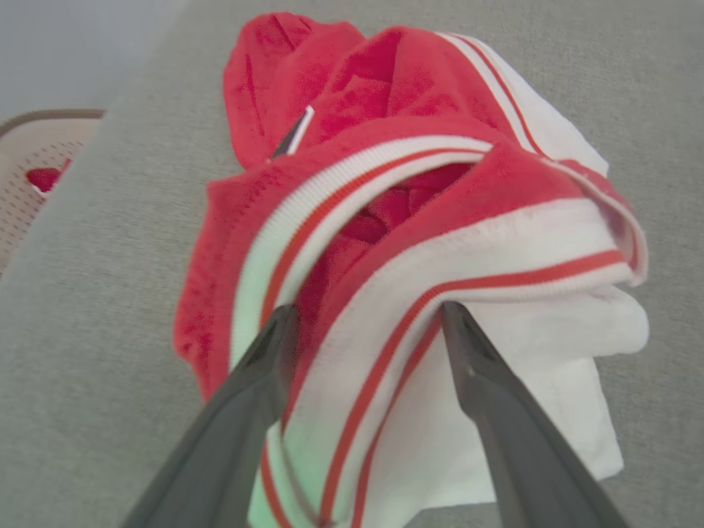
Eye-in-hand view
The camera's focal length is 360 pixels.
pixel (15, 466) camera distance: 18.7 cm
greater camera distance (pixel (518, 419), pixel (64, 389)): pixel (64, 389)
real distance pixel (602, 390) to pixel (670, 127): 18.2 cm
pixel (602, 390) z distance from camera: 16.0 cm
viewer distance to pixel (670, 127): 21.4 cm
which nearer pixel (42, 434) or pixel (562, 341): pixel (562, 341)
